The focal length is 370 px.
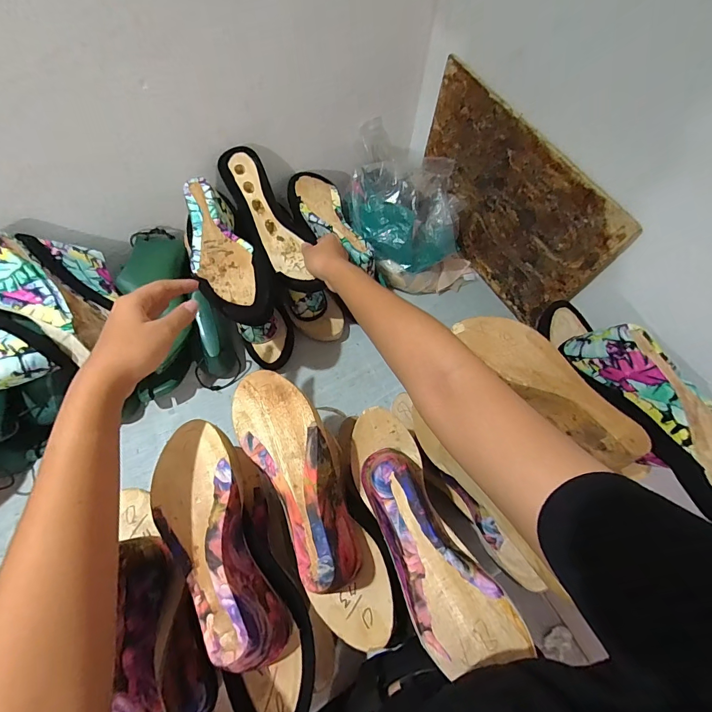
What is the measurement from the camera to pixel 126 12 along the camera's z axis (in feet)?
1.272

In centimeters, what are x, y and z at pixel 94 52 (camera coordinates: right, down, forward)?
(-27.7, -32.1, 39.3)

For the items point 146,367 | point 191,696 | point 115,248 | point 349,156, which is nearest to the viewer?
point 146,367

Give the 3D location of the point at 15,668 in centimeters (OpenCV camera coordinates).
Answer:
(-17.8, 16.4, 19.4)

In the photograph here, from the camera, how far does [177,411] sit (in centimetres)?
58.1

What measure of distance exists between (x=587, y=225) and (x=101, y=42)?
23.33 inches

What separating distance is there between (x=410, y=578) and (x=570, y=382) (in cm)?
24.8

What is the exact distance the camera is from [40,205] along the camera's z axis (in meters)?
0.492

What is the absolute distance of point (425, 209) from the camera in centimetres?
62.1

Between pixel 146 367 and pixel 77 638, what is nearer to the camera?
pixel 77 638

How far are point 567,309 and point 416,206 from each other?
0.941 ft

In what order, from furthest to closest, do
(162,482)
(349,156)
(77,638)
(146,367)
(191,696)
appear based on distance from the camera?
(349,156) > (191,696) > (162,482) > (146,367) > (77,638)

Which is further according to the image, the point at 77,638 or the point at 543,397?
the point at 543,397

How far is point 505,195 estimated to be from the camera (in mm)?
573

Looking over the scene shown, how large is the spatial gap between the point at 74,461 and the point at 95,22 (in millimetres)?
432

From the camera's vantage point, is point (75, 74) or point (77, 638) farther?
point (75, 74)

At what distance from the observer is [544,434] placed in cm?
24.6

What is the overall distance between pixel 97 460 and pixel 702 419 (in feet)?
1.831

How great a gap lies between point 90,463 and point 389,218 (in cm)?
52.4

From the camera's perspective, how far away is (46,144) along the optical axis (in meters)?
0.442

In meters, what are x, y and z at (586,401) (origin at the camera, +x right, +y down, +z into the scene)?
(0.233, 0.046, 0.375)

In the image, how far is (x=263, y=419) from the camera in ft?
1.178

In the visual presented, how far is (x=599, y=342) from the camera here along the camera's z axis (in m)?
0.439
